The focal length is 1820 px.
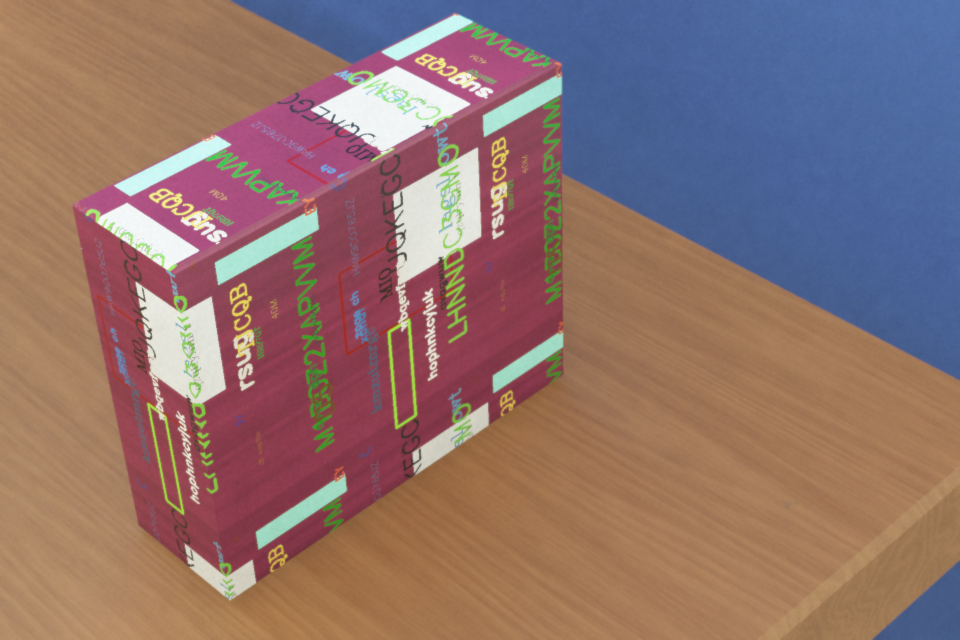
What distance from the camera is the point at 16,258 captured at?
1.393 feet

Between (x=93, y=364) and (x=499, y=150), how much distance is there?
11.2 cm

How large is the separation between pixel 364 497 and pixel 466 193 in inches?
2.50

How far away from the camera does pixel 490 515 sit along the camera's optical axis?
35.2 cm

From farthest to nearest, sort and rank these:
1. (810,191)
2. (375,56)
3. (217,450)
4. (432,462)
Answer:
(810,191) > (432,462) > (375,56) > (217,450)

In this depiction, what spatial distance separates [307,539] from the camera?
13.56 inches

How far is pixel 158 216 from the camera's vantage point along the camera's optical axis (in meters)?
0.301

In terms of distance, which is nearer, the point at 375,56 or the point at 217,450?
the point at 217,450

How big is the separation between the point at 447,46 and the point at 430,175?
3.2 cm

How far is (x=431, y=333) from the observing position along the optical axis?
34.4cm

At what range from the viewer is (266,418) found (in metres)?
0.321

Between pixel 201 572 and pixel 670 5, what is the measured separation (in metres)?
0.214

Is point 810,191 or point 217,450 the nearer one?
point 217,450

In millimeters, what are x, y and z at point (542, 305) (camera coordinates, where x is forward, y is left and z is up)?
(367, -13, 3)

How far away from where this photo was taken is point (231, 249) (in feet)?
0.971

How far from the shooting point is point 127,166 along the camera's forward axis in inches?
17.88

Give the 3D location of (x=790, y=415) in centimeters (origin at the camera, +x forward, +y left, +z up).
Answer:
(37.2, -6.4, -2.0)

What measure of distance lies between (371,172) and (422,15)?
25.4 cm

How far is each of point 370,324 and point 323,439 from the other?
2.3 centimetres

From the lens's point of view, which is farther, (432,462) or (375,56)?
(432,462)

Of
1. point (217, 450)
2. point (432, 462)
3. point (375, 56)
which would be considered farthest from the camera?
point (432, 462)

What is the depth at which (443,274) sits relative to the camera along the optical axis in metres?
0.339

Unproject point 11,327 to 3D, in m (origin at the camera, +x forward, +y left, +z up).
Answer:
(0.404, 0.104, -0.002)
